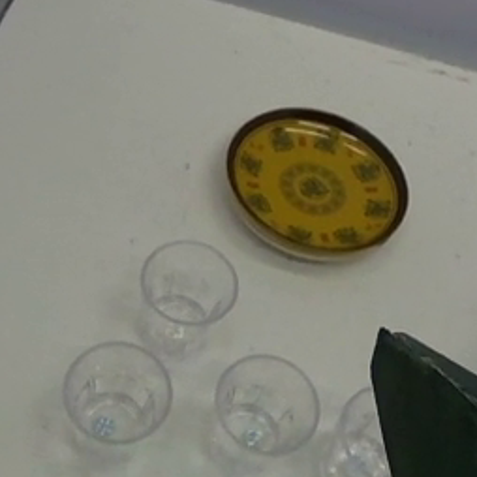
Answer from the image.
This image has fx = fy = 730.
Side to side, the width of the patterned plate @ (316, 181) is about 14.7cm.
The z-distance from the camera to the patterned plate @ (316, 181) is 60.8cm.
